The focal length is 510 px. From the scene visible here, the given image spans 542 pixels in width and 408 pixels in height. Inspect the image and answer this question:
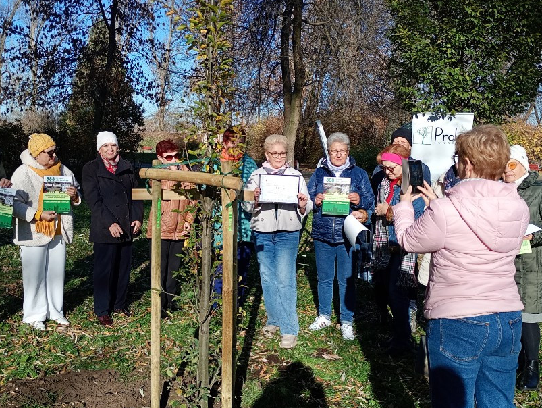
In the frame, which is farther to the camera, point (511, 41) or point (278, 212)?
point (511, 41)

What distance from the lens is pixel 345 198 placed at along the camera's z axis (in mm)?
4957

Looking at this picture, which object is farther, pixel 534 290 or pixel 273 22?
pixel 273 22

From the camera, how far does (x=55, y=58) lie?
17.7m

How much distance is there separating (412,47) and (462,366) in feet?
28.6

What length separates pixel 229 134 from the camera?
11.7 feet

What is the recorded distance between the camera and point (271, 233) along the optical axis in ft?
16.0

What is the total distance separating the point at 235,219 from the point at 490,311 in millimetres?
1493

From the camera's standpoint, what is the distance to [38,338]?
4.98 meters

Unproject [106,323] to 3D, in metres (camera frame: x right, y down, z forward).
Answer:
(-1.74, 1.27, 5.39)

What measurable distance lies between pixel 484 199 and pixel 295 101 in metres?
13.7

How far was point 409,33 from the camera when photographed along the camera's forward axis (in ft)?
33.4

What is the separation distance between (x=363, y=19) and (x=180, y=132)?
11959 mm

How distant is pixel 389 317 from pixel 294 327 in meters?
1.38

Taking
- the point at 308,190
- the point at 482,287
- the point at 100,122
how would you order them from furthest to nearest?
1. the point at 100,122
2. the point at 308,190
3. the point at 482,287

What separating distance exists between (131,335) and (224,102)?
9.58 ft

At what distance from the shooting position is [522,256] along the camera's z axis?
3.99 m

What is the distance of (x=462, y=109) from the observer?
35.2 ft

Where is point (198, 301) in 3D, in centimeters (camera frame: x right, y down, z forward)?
(-52, 70, 369)

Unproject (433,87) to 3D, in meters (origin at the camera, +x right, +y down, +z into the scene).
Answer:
(3.34, -2.40, 10.50)

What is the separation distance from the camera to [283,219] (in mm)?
4789

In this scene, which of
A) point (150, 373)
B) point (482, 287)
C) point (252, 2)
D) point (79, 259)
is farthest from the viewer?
point (252, 2)

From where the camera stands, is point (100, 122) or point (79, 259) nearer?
point (79, 259)
